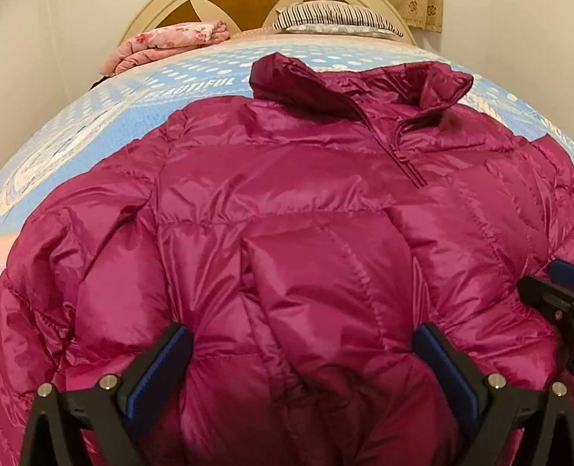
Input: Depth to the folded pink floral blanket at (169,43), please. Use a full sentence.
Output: The folded pink floral blanket at (169,43) sits 31.4 inches from the camera.
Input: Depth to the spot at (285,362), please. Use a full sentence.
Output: The spot at (285,362) sits 3.3 inches from the camera.
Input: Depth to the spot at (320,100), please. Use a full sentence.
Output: The spot at (320,100) sits 7.5 inches from the camera.
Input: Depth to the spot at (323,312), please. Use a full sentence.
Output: The spot at (323,312) sits 3.5 inches from the camera.
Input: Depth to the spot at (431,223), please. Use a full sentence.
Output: The spot at (431,223) sits 4.6 inches from the camera.
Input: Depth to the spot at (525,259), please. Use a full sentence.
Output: The spot at (525,259) sits 4.2 inches from the camera.
